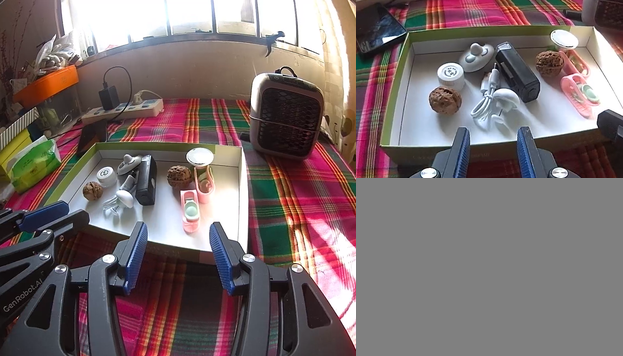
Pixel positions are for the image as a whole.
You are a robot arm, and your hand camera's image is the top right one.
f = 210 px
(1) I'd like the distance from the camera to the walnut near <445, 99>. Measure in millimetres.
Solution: 175 millimetres
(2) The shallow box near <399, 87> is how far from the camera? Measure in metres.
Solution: 0.18 metres
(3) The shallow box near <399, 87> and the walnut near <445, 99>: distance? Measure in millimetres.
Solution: 50 millimetres
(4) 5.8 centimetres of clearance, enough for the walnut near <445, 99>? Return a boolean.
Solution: True
